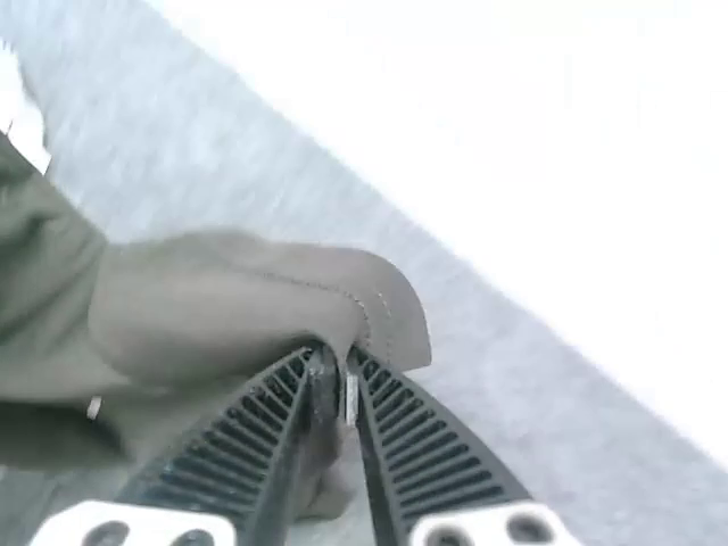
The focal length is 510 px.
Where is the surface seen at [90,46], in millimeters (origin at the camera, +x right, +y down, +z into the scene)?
(-273, -218, 492)

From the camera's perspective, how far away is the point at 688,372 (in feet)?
1.670

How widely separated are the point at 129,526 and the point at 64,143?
1.474ft

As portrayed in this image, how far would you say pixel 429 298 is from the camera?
0.504m

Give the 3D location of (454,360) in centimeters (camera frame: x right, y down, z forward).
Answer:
(7.4, 8.1, 48.0)

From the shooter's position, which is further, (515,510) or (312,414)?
(312,414)

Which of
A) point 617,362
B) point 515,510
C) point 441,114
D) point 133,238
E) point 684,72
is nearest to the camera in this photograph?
point 515,510

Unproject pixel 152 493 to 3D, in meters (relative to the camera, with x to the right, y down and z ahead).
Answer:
(-0.034, 0.034, 0.079)

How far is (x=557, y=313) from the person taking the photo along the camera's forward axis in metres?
0.544

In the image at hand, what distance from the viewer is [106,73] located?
48.3 centimetres

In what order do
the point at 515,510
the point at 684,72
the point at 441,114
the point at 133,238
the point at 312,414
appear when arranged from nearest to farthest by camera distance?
1. the point at 515,510
2. the point at 312,414
3. the point at 684,72
4. the point at 133,238
5. the point at 441,114

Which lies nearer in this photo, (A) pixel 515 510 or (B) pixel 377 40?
(A) pixel 515 510

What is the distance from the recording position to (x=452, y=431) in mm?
99

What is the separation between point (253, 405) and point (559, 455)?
0.439 metres

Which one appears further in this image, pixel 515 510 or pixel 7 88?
pixel 7 88

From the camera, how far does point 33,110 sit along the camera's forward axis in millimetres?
434

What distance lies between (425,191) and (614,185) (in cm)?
17.7

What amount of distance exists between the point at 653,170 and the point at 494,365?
0.219 metres

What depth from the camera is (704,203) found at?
405 mm

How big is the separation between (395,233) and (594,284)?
0.202 m

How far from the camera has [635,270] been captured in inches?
18.59

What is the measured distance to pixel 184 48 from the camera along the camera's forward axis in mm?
540

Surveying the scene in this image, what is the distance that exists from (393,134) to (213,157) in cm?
17.4
